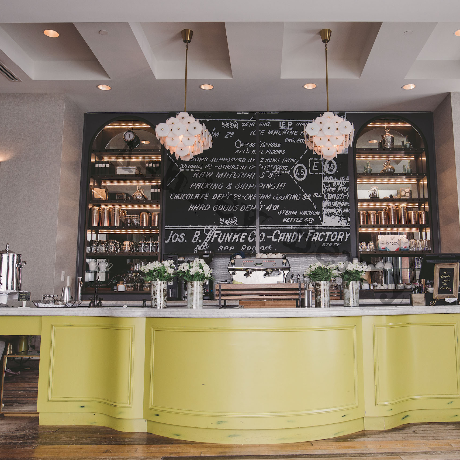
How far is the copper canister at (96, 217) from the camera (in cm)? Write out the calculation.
Opposite edges: (96, 206), (95, 226)
True size ≈ 26.2 cm
Size in pixels = √((96 − 95)² + (226 − 206)²) = 20 px
Focal length ≈ 440 px
Distance from the camera = focal length × true size / size in pixels = 440 × 26.2 / 20 = 576.4 cm
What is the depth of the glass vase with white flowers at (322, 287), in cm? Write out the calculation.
Opposite edges: (318, 261), (318, 306)
True size ≈ 35.8 cm
Size in pixels = 306 − 261 = 45 px
Distance from the camera = focal length × true size / size in pixels = 440 × 35.8 / 45 = 350.0 cm
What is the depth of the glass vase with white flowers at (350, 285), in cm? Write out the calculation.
Opposite edges: (351, 261), (358, 306)
True size ≈ 35.0 cm
Size in pixels = √((358 − 351)² + (306 − 261)²) = 46 px
Distance from the camera = focal length × true size / size in pixels = 440 × 35.0 / 46 = 334.8 cm
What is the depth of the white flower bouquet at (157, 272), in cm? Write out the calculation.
Opposite edges: (140, 269), (175, 269)
True size ≈ 27.0 cm
Size in pixels = 175 − 140 = 35 px
Distance from the camera = focal length × true size / size in pixels = 440 × 27.0 / 35 = 339.4 cm
